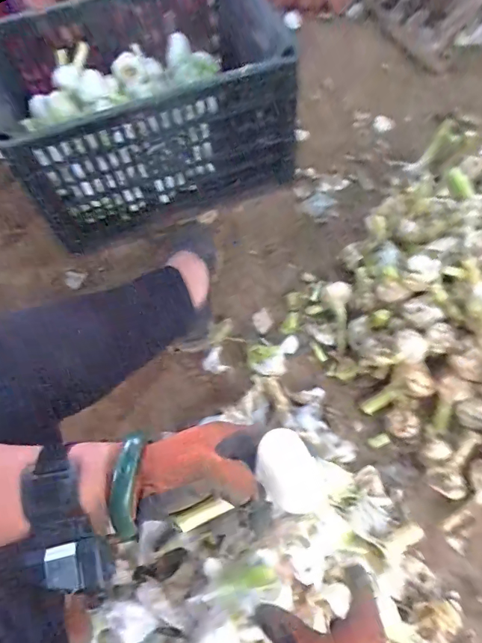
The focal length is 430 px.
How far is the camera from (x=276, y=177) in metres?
0.768

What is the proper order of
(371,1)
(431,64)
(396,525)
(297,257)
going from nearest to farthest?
(396,525) < (297,257) < (431,64) < (371,1)

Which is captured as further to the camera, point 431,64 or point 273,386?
point 431,64

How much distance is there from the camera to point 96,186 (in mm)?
633

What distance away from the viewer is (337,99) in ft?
3.007

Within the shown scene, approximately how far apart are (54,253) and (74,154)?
0.230 meters

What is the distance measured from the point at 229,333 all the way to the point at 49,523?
1.400 feet

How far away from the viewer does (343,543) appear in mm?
490

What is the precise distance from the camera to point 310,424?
1.922 feet

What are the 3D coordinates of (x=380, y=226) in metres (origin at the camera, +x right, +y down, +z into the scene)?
(0.214, -0.142, 0.660)

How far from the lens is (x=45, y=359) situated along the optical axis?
0.739m

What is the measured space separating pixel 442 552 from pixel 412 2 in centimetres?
118.3

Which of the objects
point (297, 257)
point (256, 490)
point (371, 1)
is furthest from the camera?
point (371, 1)

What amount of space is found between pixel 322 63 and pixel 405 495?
999 millimetres

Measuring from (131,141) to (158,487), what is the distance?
497mm

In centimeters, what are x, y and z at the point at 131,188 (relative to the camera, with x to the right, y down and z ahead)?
(-16.7, -20.2, 68.4)

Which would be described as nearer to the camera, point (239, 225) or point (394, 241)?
point (394, 241)

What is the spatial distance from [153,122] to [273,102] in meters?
0.185

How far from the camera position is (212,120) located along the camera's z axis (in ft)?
2.227

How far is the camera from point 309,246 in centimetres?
73.6

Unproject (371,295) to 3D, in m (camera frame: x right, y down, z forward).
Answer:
(0.200, -0.038, 0.654)

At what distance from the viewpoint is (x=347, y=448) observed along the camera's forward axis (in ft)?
1.862

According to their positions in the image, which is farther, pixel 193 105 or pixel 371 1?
pixel 371 1
